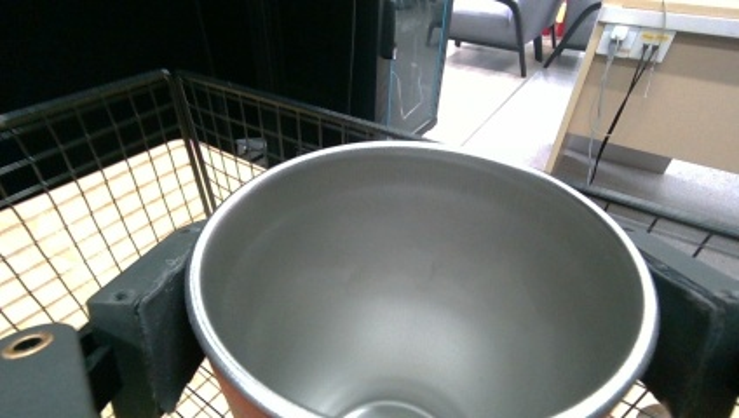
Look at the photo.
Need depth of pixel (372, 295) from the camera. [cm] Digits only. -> 12.2
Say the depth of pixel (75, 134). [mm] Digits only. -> 966
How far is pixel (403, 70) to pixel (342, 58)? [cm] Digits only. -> 40.5
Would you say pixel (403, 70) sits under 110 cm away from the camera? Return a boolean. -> false
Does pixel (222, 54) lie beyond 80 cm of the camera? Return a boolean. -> true
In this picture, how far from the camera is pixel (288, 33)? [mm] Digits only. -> 1217
